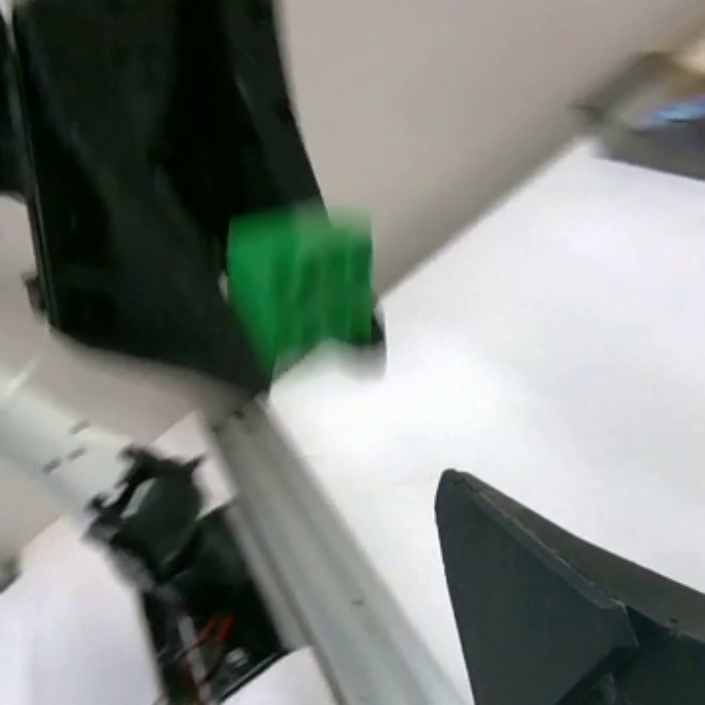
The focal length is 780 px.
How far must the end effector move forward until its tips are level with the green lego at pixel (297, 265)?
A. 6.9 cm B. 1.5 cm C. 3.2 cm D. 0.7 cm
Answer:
A
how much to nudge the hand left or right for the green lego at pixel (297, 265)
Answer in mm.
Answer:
right by 19 mm
